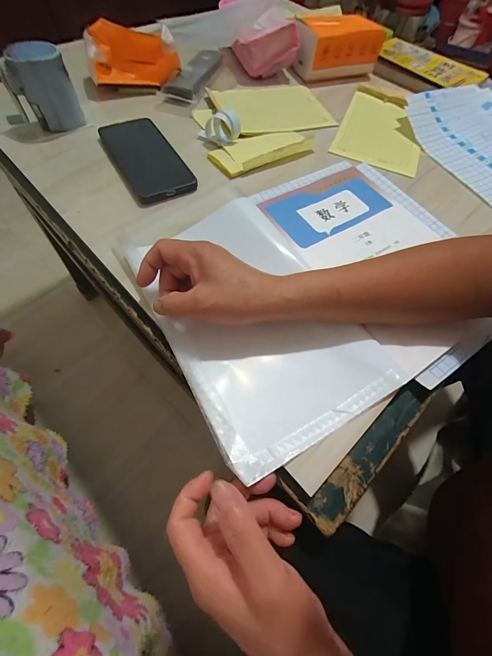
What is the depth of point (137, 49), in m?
0.422
